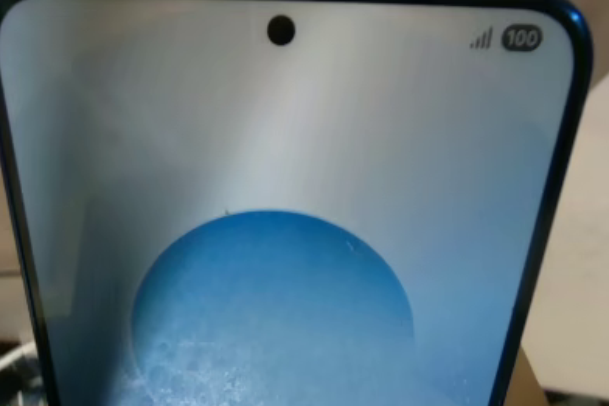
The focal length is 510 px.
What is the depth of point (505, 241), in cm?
7.1
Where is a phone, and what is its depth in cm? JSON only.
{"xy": [286, 157], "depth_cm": 6.7}
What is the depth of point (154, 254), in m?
0.073
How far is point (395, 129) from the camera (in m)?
0.065
